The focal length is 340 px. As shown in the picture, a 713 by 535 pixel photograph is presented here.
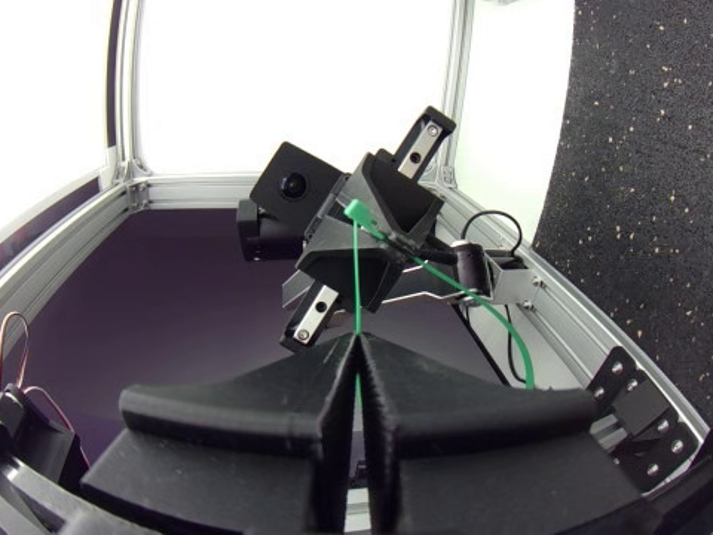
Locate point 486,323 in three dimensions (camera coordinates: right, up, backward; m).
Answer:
(0.252, -0.111, -0.620)

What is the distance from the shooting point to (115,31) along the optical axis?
17.92 inches

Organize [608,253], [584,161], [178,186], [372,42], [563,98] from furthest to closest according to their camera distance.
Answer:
[178,186] > [372,42] > [563,98] > [584,161] > [608,253]

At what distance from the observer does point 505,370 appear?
1.794ft

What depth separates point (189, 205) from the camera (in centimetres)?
70.4

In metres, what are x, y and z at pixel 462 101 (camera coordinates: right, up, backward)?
(0.242, 0.376, -0.678)

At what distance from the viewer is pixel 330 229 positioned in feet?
0.500

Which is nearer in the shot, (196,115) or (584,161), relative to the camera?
(584,161)

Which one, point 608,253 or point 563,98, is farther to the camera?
point 563,98

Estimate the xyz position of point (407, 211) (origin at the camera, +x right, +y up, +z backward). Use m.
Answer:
(0.026, 0.029, -0.171)

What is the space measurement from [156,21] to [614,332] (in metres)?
0.988

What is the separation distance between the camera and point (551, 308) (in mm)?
393

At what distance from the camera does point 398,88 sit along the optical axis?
684mm

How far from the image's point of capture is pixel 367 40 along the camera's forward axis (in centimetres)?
61.9

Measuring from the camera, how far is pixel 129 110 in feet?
1.872

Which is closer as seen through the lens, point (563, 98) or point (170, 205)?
point (563, 98)

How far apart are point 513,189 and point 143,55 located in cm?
83.3

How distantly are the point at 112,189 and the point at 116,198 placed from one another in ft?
0.080

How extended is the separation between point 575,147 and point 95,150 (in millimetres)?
868

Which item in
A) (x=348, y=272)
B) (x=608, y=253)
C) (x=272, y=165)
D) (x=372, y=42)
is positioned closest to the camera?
(x=348, y=272)

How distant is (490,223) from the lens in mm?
558

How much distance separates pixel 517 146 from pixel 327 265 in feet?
1.588

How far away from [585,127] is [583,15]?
6.48 inches
